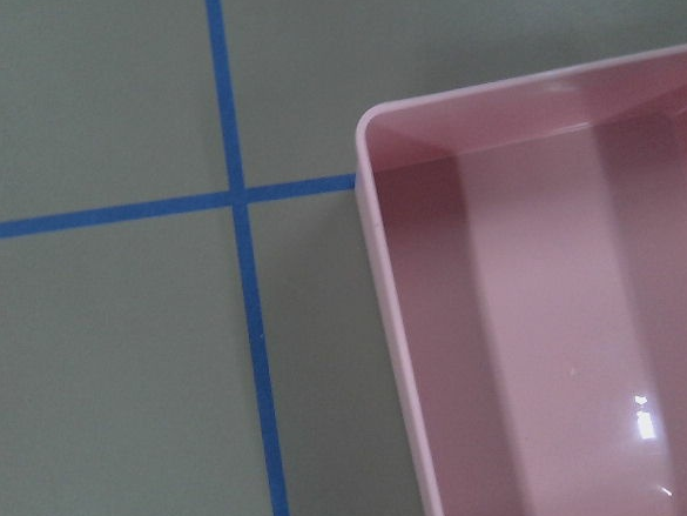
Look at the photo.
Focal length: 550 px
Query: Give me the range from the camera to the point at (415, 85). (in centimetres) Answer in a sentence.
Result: The photo places the point at (415, 85) at a depth of 36.3 cm.
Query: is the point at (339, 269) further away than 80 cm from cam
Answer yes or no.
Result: No
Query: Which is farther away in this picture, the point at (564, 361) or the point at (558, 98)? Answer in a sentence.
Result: Of the two, the point at (564, 361) and the point at (558, 98), the farther is the point at (564, 361).
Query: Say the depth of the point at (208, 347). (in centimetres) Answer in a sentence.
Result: The point at (208, 347) lies at roughly 34.0 cm from the camera.
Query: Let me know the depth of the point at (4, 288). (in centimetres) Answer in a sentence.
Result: The distance between the lens and the point at (4, 288) is 33.3 cm.
